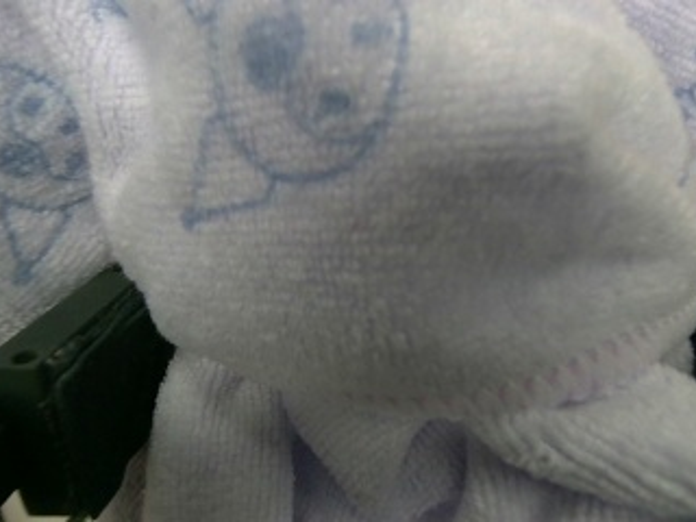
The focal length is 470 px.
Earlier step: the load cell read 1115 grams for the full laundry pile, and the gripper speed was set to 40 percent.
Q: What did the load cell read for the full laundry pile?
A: It read 1115 grams.
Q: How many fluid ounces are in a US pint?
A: There are 16 US fluid ounces in a US pint.
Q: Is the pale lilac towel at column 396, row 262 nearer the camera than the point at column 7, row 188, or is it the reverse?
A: the pale lilac towel at column 396, row 262
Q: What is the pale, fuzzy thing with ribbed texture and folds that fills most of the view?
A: A terry cloth towel
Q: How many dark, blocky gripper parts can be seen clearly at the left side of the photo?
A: There is one at the left side.
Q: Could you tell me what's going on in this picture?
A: A close-up shows pale, soft fabric with blue cartoon animal faces printed on it, bunched up next to a dark gripper part.
